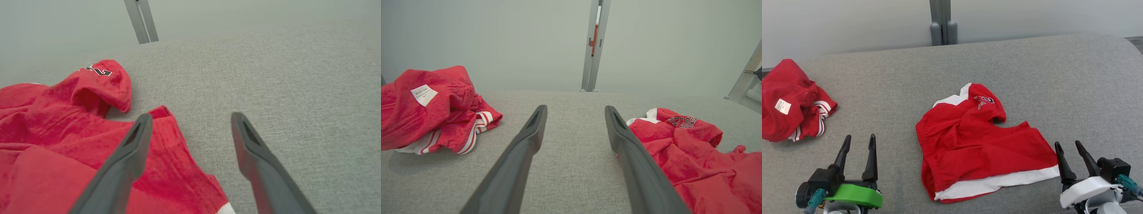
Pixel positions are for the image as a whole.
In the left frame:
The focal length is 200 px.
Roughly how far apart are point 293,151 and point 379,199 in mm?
64

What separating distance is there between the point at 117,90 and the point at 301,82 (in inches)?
8.67

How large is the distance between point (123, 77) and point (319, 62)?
0.852 feet

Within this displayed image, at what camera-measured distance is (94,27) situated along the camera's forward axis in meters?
0.723

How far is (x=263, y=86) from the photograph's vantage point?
249mm

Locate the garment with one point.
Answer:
(45, 153)

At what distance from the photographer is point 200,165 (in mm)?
186

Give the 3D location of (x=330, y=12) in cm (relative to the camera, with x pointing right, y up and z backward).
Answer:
(46.1, 31.1, -66.2)

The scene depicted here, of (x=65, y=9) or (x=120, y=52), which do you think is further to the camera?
(x=65, y=9)

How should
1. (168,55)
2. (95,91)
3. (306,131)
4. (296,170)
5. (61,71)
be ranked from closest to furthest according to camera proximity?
(296,170) < (306,131) < (95,91) < (168,55) < (61,71)

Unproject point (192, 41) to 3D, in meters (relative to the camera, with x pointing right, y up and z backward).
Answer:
(0.004, 0.129, -0.397)

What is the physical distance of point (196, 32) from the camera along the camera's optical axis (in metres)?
0.726

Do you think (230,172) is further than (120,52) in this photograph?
No

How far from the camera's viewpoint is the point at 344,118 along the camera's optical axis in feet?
0.650

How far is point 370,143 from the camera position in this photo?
0.175 metres

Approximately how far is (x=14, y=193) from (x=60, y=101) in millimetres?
105

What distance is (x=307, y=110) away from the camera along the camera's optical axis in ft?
0.697

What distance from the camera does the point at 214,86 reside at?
10.36 inches
